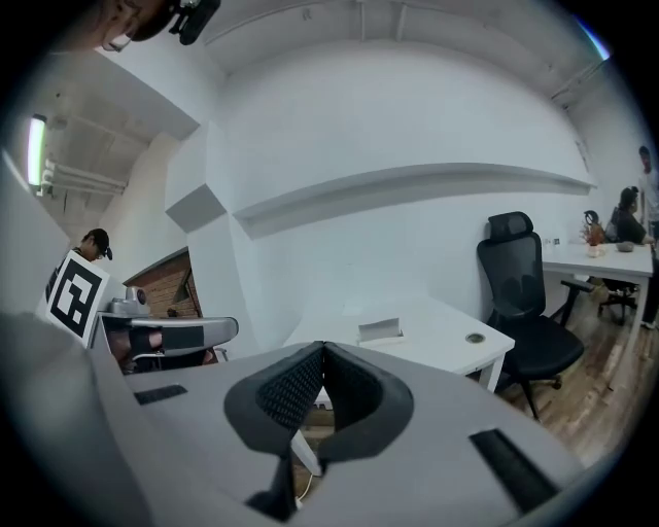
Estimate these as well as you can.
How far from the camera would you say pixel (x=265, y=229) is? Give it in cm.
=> 93.9 centimetres.
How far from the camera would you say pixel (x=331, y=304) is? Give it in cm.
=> 91.0 centimetres.
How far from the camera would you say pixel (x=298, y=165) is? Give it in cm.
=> 72.4 centimetres.
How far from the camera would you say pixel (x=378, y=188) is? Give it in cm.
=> 83.4 centimetres.
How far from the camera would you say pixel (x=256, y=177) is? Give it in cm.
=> 75.4 centimetres.
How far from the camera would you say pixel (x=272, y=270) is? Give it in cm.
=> 94.8 centimetres.
